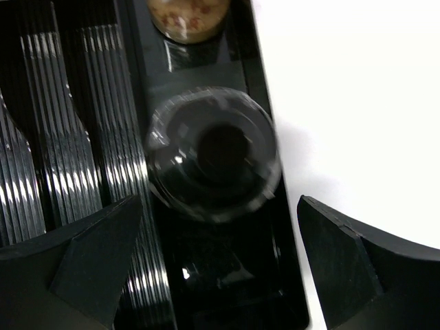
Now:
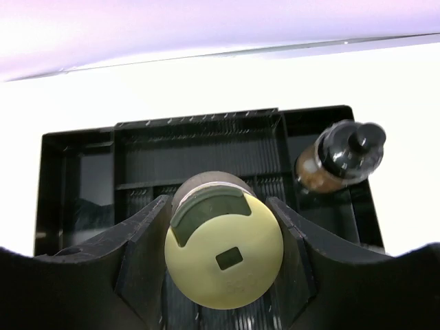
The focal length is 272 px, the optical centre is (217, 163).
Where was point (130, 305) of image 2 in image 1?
on the gripper
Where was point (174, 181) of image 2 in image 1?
out of view
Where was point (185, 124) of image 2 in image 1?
out of view
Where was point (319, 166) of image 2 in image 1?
out of view
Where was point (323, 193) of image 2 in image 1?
[196, 43]
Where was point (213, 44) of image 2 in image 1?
out of view
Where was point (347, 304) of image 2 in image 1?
on the gripper
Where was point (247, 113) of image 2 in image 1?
out of view
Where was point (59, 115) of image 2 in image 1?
out of view
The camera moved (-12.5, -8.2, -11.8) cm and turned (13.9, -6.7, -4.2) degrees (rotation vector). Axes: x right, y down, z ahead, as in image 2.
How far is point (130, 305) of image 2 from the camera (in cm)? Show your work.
In image 1: it moves with the camera, so can't triangulate
Estimated depth ≈ 8.7 cm
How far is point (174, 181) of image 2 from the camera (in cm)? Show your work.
In image 1: out of view, so can't triangulate
Estimated depth ≈ 32.5 cm
